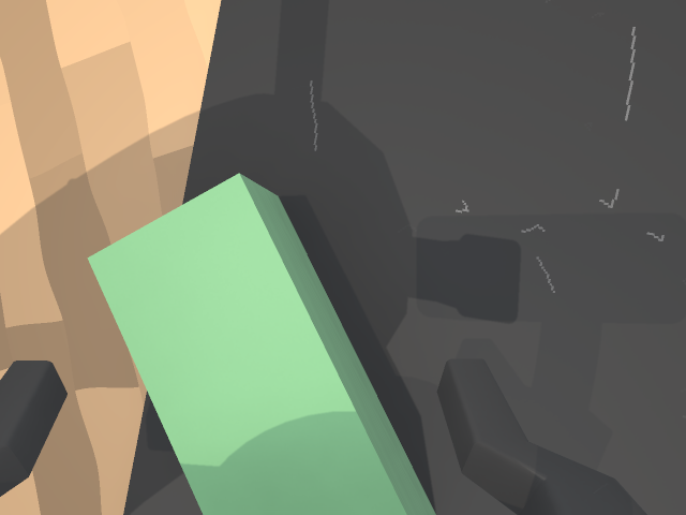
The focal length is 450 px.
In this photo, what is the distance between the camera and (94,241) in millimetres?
161

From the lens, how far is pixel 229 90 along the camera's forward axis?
0.511 feet

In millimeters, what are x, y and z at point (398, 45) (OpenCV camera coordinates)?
(17, -69, 151)

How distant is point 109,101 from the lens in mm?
161

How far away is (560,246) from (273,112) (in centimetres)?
10.1

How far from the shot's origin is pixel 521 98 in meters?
0.148

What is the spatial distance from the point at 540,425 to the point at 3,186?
0.209m

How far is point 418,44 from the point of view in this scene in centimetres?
15.0

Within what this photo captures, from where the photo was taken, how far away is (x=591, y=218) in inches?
5.76

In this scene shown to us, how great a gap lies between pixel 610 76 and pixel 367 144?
0.075 m

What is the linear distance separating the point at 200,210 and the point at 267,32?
79 mm

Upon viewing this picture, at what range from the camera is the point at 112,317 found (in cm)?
16.0

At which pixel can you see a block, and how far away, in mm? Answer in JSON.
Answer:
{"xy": [253, 364], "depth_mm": 111}

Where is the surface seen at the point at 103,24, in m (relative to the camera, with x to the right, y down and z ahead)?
(-0.089, -0.087, 0.161)

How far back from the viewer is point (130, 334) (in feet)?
0.373
